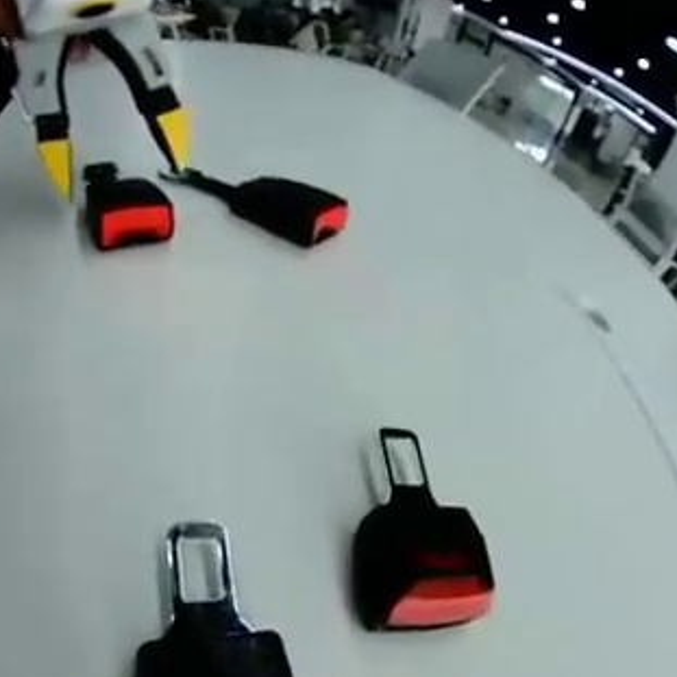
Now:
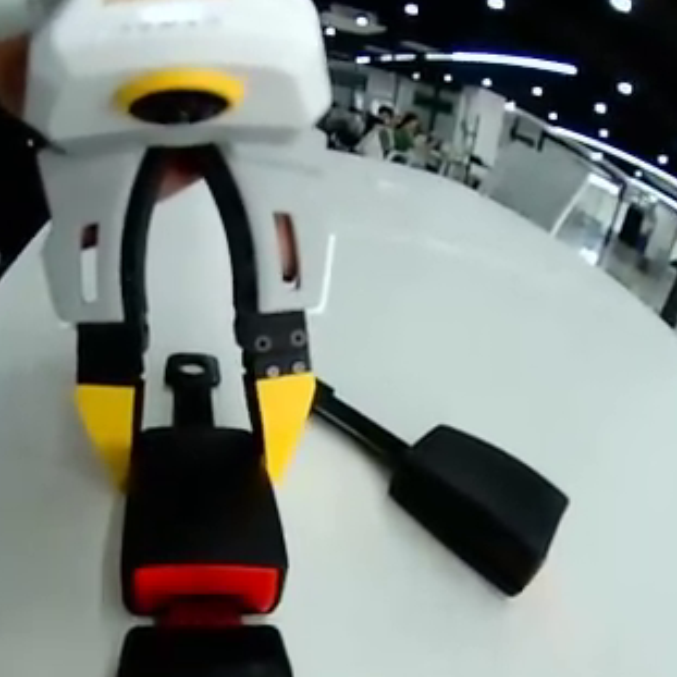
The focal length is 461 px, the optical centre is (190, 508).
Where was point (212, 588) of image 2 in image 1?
[122, 224]
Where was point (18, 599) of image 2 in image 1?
[20, 262]
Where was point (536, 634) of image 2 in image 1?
[332, 268]
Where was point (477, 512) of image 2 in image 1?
[275, 203]
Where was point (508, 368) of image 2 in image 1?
[345, 170]
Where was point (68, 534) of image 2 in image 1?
[46, 237]
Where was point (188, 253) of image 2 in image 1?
[111, 121]
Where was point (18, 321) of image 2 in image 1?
out of view
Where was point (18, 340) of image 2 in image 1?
out of view
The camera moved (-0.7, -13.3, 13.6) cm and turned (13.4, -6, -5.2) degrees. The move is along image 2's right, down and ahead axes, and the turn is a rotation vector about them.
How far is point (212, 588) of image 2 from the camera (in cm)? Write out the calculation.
Match in image 1: (122, 224)
Lens distortion: too large to triangulate
Depth ≈ 13.1 cm
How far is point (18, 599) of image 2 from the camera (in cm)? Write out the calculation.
Match in image 1: (20, 262)
Lens distortion: too large to triangulate
Depth ≈ 15.2 cm
